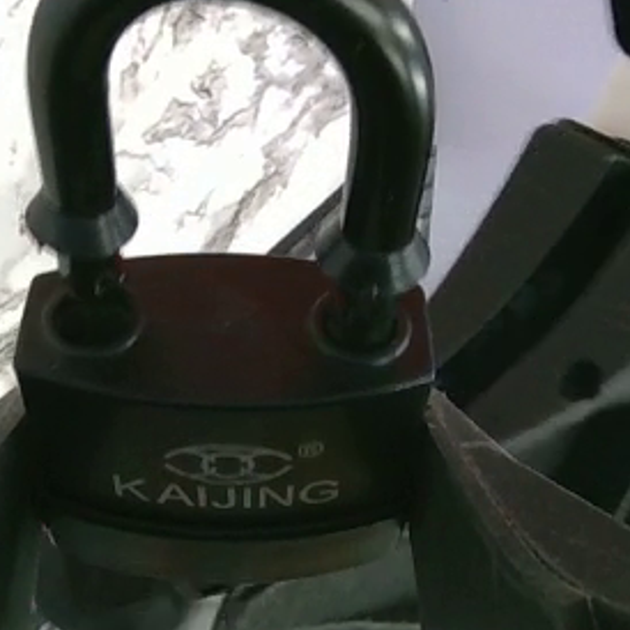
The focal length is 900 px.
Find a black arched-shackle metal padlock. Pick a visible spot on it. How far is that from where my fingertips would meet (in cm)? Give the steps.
Where the fingertips would meet: pixel (229, 407), depth ~ 14.9 cm
Black arched-shackle metal padlock: pixel (224, 421), depth ~ 10.8 cm
Forward = object depth - fingertip depth = 10.8 - 14.9 = -4.1 cm
Right of the fingertips ~ 0.1 cm
Down from the fingertips ~ -0.3 cm
Straight-line distance = sqrt(forward**2 + right**2 + down**2) = sqrt((-4.1)**2 + 0.1**2 + (-0.3)**2) = 4.1 cm
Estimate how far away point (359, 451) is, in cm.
11.4
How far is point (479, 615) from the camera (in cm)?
8.9
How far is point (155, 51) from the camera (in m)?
0.391
